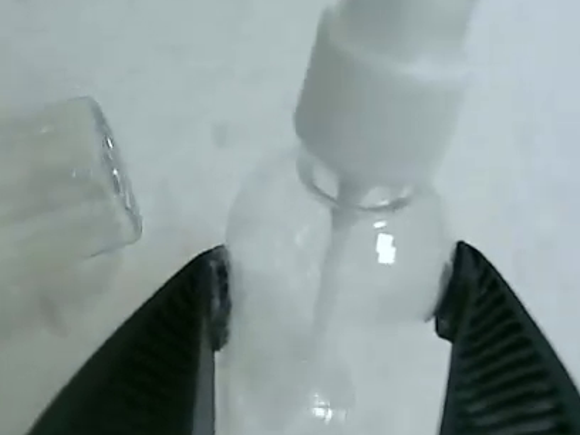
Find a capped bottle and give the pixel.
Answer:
(366, 147)

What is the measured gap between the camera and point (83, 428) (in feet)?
0.285

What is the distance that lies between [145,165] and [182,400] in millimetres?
142

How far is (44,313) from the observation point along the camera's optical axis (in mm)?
197

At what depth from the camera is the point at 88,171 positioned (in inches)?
8.71

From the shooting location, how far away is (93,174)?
22.1 cm

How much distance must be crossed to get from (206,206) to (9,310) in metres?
0.067

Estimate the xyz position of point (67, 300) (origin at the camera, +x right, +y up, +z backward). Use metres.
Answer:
(-0.066, -0.025, -0.200)

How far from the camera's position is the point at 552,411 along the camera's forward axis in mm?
88

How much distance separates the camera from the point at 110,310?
0.201 metres

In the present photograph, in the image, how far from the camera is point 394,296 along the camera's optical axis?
12.7 centimetres

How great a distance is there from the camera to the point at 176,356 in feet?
0.340

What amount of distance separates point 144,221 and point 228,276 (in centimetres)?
9.0

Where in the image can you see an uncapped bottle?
[4, 211]

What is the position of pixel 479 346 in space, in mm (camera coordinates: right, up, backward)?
(32, -21, -105)
